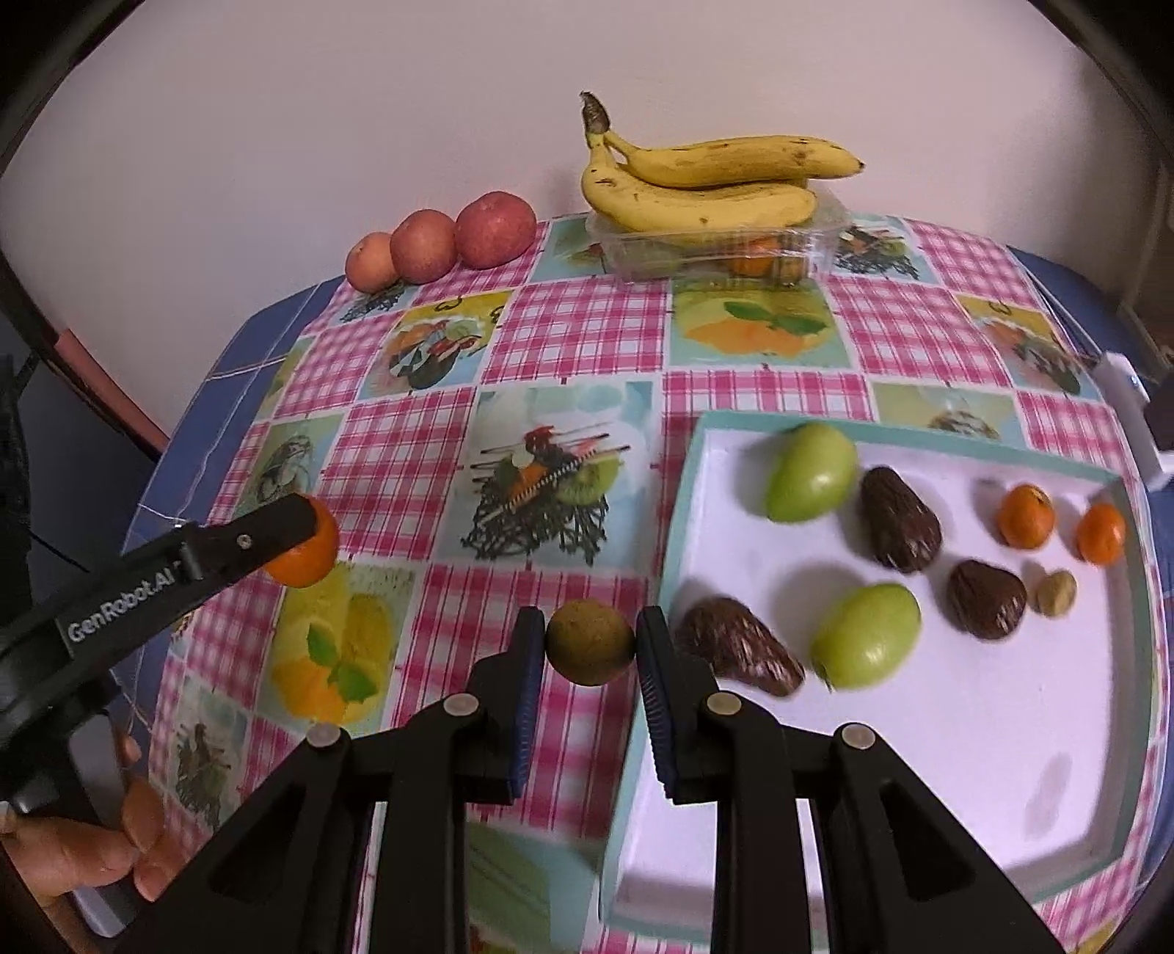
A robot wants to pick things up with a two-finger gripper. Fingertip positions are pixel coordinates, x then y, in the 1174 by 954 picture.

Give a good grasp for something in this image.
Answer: [[835, 575], [937, 503]]

